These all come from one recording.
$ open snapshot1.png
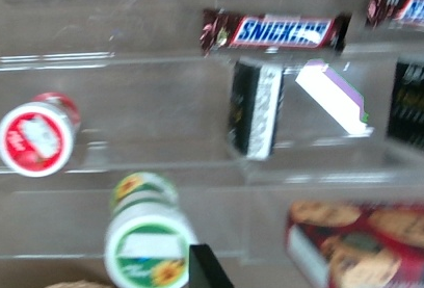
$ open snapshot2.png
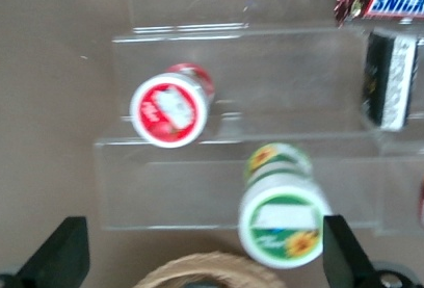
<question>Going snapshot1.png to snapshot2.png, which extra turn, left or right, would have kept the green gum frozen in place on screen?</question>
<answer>right</answer>
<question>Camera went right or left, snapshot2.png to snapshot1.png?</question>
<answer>right</answer>
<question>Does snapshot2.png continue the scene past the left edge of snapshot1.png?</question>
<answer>yes</answer>
